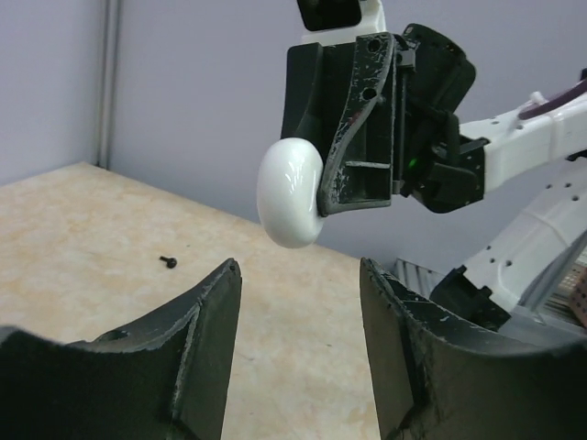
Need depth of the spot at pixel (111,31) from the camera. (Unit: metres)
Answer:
0.725 metres
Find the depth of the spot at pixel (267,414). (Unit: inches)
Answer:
15.1 inches
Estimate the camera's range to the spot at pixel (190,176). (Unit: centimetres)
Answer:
82.7 centimetres
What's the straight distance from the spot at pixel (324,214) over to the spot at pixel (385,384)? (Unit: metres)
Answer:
0.076 metres
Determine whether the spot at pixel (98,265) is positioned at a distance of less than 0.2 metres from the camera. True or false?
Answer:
false
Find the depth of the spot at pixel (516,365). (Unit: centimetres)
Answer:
4.6 centimetres
